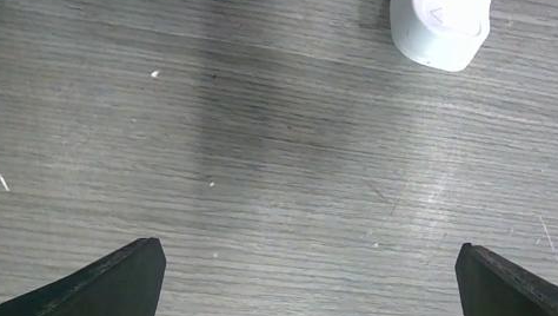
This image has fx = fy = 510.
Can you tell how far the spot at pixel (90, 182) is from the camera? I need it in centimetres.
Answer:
Approx. 19.6 centimetres
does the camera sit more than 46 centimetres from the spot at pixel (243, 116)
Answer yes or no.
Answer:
No
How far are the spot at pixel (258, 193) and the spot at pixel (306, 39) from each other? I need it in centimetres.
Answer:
Approx. 6.2 centimetres
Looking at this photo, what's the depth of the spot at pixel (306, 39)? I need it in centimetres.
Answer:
Approx. 18.7 centimetres
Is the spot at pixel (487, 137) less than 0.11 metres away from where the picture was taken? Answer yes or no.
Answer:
No
